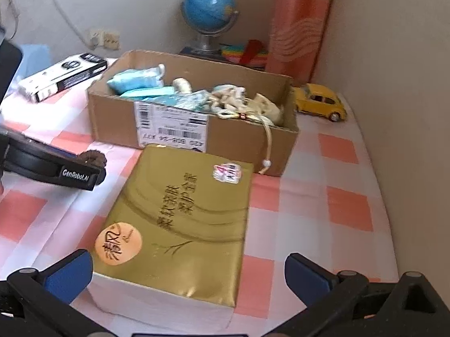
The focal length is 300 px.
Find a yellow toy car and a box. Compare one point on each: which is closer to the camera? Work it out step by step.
Yellow toy car: at (315, 99), depth ≈ 41.4 cm
Box: at (170, 245), depth ≈ 17.9 cm
Comparison: 17.9 < 41.4
Closer: box
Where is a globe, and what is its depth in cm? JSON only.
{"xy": [207, 3], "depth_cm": 92.0}
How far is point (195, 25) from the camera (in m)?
1.008
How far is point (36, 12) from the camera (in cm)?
122.3
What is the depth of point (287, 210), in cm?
28.6
